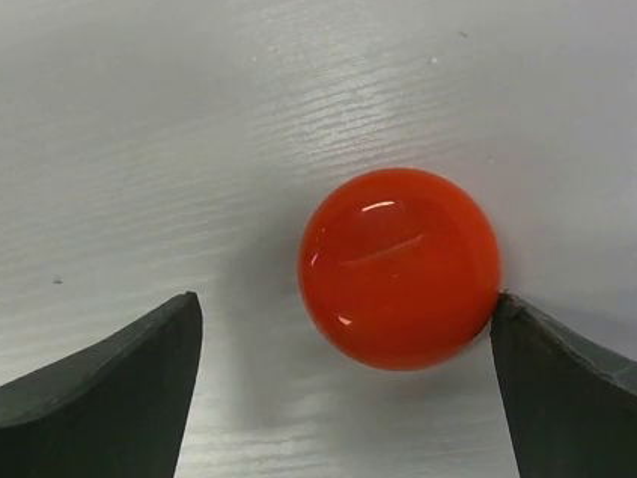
<question>Is the separation between point [396, 53] and the camera under 8.7 inches?
(a) Yes (b) No</question>
<answer>a</answer>
<question>If I'm looking through this camera, how far away is point [630, 30]?
(a) 10.5 inches (b) 5.5 inches</question>
<answer>b</answer>
<question>Which of the two, point [467, 223] or point [152, 240], is further from the camera?
(a) point [152, 240] (b) point [467, 223]</question>
<answer>a</answer>
